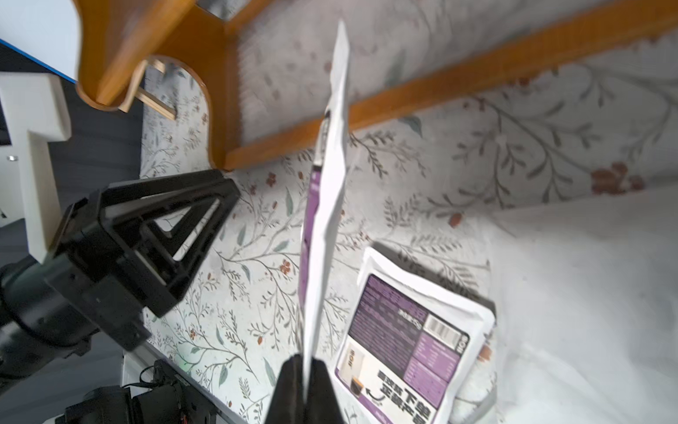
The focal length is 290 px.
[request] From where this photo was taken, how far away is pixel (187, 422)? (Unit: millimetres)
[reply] about 409 millimetres
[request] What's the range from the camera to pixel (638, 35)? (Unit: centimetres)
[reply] about 15 centimetres
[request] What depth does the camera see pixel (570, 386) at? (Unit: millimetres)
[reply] about 158 millimetres
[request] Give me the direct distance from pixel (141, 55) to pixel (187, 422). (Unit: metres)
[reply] about 0.45 metres
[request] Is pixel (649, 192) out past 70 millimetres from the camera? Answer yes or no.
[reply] yes
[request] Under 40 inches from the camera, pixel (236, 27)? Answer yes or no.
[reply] yes
